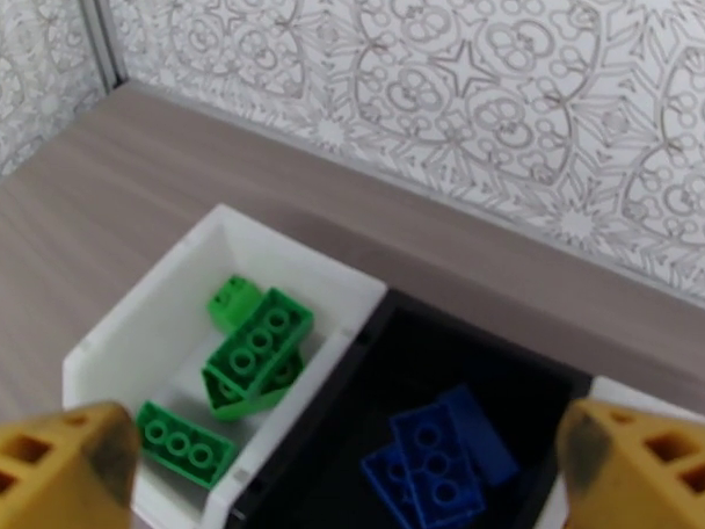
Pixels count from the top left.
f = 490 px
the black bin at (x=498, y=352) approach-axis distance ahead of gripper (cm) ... 10.9
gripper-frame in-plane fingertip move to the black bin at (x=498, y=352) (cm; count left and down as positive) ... [-7.0, 8.7]
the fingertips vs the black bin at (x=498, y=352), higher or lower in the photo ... lower
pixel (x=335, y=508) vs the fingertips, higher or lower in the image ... lower
